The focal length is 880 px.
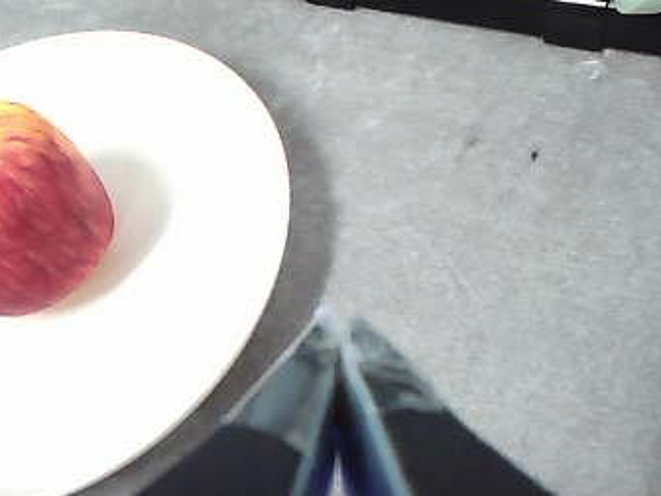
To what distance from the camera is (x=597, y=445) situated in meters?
0.273

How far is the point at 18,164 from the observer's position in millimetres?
287

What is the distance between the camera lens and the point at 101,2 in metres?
0.422

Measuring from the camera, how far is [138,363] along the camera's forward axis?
1.025 feet

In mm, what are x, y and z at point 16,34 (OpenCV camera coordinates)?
(-151, -103, 423)

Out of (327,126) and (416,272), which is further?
(327,126)

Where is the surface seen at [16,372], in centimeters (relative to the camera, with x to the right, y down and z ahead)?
(-11.1, 4.4, 32.2)

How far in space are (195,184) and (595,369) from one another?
16.2cm

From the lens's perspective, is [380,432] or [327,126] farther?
[327,126]

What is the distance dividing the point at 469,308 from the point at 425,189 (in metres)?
0.051

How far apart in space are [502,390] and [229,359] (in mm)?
88

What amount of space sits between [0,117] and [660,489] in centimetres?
23.8

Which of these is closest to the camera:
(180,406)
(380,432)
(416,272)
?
(380,432)

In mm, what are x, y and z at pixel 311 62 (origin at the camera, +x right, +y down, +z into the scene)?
(-8, -80, 375)

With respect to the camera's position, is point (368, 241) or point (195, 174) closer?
point (368, 241)

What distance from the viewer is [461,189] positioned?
328 millimetres

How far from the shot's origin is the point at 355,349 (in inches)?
4.66

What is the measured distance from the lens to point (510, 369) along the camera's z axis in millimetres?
290

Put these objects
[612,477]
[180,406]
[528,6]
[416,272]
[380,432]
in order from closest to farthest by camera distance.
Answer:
[380,432], [612,477], [180,406], [416,272], [528,6]

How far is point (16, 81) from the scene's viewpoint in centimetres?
37.6

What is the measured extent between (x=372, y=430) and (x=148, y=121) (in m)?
0.285

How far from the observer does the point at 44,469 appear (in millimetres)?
296

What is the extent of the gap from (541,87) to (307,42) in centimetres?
10.4
